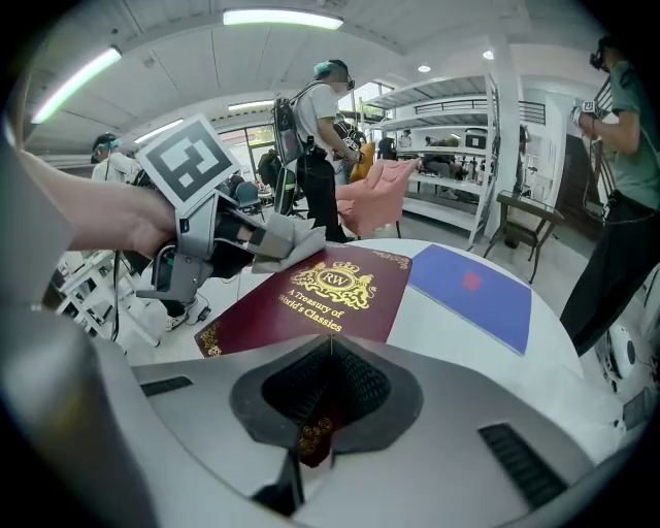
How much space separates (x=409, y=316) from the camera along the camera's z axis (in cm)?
17.3

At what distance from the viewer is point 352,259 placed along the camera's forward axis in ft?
0.68

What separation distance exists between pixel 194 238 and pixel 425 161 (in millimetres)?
3318

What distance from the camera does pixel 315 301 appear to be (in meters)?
0.15

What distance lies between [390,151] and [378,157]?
0.17 meters

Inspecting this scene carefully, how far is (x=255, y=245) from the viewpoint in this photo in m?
0.16

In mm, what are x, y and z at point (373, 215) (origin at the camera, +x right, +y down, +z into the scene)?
(347, -366, 1260)

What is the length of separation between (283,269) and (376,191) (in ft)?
3.89

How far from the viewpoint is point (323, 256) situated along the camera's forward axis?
223 millimetres

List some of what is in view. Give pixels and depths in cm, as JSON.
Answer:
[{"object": "book", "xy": [321, 294], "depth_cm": 16.0}]

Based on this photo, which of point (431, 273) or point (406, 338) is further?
point (431, 273)

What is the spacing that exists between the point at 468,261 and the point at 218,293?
1.71 m

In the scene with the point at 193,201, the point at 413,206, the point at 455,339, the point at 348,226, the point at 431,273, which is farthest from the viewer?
the point at 413,206

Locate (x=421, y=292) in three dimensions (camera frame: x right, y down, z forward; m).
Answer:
(0.125, 0.048, 0.201)

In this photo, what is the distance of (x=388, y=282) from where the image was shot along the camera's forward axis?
0.16 metres

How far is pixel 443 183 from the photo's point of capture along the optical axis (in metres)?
1.52

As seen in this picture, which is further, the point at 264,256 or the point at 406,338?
the point at 264,256

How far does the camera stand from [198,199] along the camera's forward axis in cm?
10.0
